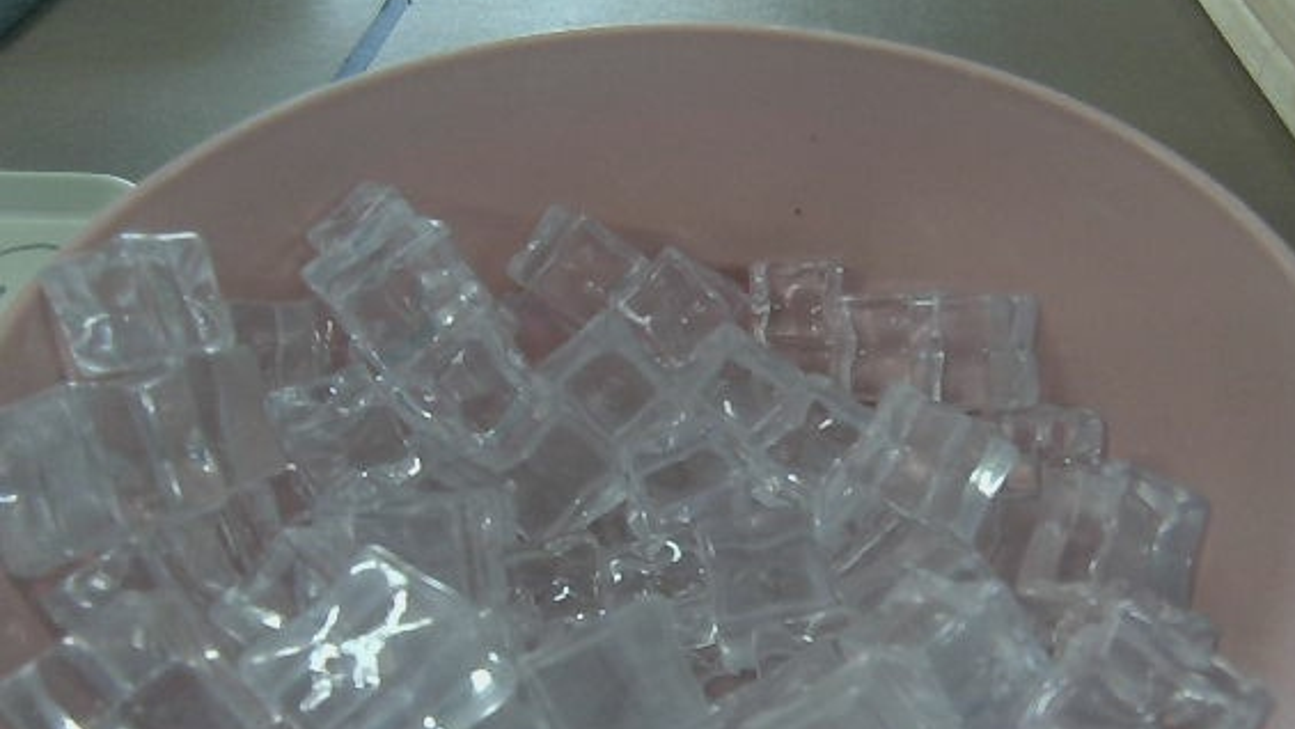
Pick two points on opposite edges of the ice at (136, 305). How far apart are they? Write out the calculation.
Physical span: about 2.1 cm
Edge pixels: (118, 237), (153, 366)
Apparent span = sqrt((153 - 118)^2 + (366 - 237)^2) = 134 px
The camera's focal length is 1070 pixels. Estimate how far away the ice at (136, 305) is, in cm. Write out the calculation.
Distance from the camera = focal length * physical span / apparent span = 1070 * 2.1 / 134 = 16.8 cm
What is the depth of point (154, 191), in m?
0.182
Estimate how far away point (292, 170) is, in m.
0.200
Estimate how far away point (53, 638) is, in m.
0.136
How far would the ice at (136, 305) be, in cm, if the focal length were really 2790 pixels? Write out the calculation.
Distance from the camera = focal length * physical span / apparent span = 2790 * 2.1 / 134 = 43.7 cm
